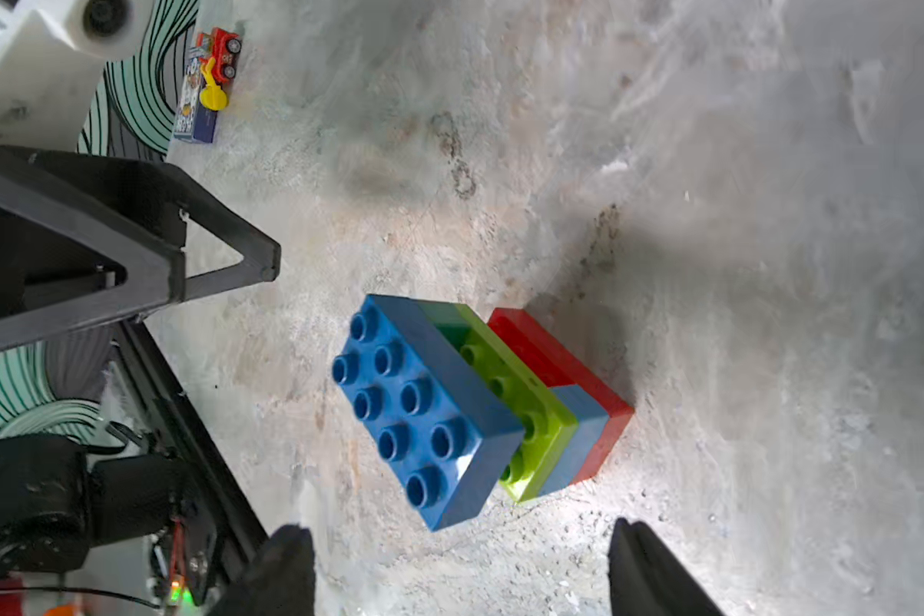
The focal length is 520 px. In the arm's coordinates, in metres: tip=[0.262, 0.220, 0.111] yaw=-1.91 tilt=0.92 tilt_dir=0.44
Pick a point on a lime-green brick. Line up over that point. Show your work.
Lime-green brick: pixel (546, 419)
Spot straight below the gripper: (671, 456)
Gap right in the image ≈ -0.020 m
Gap up in the image ≈ 0.013 m
Image right, in the arm's axes = (cos(yaw), sin(yaw)) = (cos(-1.91), sin(-1.91)) = (-0.333, -0.943)
Image up, in the arm's axes = (-sin(yaw), cos(yaw)) = (0.943, -0.333)
Move = gap right * image right + gap up * image up = -0.020 * (-0.333, -0.943) + 0.013 * (0.943, -0.333) = (0.019, 0.015) m
Target = tip + move = (0.262, 0.220) + (0.019, 0.015) = (0.281, 0.235) m
Distance to move = sqrt(0.019^2 + 0.015^2) = 0.024 m
Already lined up (within 0.02 m)? 0.024 >= 0.02, so no
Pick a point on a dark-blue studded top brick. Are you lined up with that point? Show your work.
Dark-blue studded top brick: pixel (444, 428)
Spot straight below the gripper: (671, 456)
Gap right in the image ≈ -0.027 m
Gap up in the image ≈ 0.014 m
Image right, in the arm's axes = (cos(yaw), sin(yaw)) = (cos(-1.91), sin(-1.91)) = (-0.333, -0.943)
Image up, in the arm's axes = (-sin(yaw), cos(yaw)) = (0.943, -0.333)
Move = gap right * image right + gap up * image up = -0.027 * (-0.333, -0.943) + 0.014 * (0.943, -0.333) = (0.022, 0.021) m
Target = tip + move = (0.262, 0.220) + (0.022, 0.021) = (0.284, 0.241) m
Distance to move = sqrt(0.022^2 + 0.021^2) = 0.030 m
Lined up (within 0.02 m)? 0.030 >= 0.02, so no
